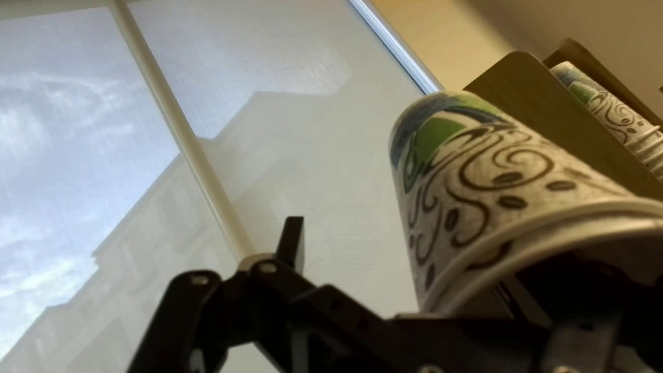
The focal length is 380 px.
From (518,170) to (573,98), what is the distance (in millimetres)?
336

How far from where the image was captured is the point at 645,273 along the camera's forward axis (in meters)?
0.12

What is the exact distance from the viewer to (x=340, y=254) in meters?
1.07

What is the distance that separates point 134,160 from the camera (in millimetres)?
1076

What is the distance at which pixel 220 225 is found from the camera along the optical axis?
1.03 m

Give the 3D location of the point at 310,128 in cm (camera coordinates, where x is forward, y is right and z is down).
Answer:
(124.8, -8.0, -19.6)

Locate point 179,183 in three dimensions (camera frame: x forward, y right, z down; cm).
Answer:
(107.9, -44.0, -1.4)

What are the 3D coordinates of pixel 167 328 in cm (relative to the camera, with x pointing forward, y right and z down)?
(8.9, -3.9, 3.3)

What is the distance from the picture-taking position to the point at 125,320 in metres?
0.89

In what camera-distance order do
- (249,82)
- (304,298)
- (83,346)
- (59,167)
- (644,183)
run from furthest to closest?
(249,82) → (59,167) → (83,346) → (644,183) → (304,298)

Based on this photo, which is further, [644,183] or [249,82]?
[249,82]

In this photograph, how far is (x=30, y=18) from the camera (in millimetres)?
1206

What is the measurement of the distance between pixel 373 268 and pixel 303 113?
559mm

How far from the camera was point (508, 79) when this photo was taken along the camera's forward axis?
40.4 cm

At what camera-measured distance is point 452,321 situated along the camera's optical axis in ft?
0.31

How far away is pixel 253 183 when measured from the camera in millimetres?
1122

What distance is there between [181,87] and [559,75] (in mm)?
1111

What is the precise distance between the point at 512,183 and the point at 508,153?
0.054 feet

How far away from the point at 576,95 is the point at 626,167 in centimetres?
9.4

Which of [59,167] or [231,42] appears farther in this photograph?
[231,42]

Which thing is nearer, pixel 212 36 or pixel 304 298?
pixel 304 298

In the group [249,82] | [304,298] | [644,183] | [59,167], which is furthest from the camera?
[249,82]

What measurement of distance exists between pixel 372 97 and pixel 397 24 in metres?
0.39
